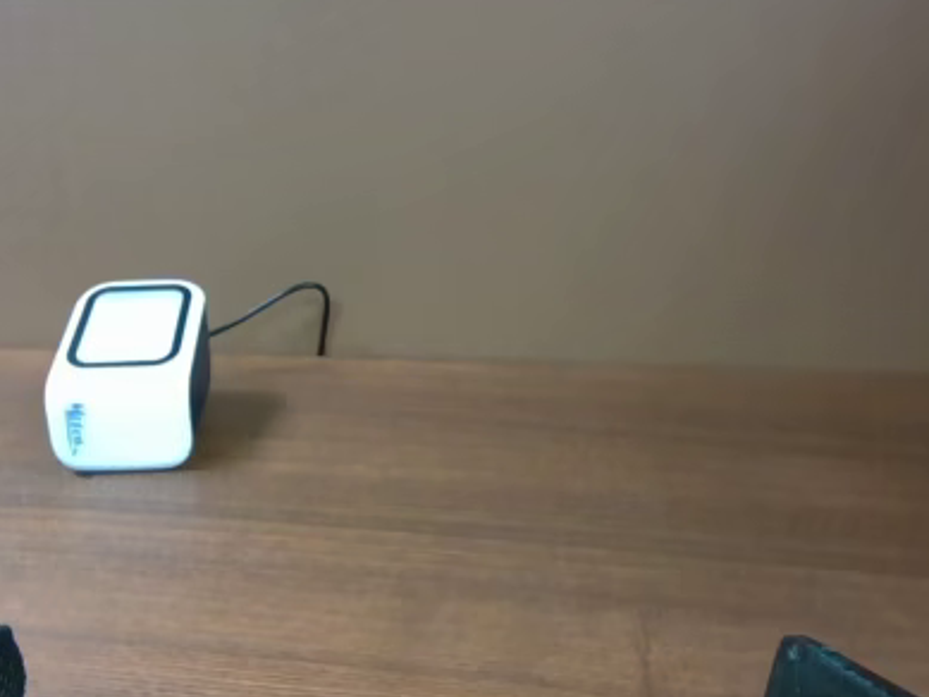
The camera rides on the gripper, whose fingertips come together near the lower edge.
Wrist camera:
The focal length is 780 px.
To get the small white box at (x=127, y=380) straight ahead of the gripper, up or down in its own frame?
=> Down
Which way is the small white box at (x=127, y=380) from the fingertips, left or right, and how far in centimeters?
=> 16.5 centimeters left
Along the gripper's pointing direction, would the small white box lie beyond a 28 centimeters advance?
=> Yes
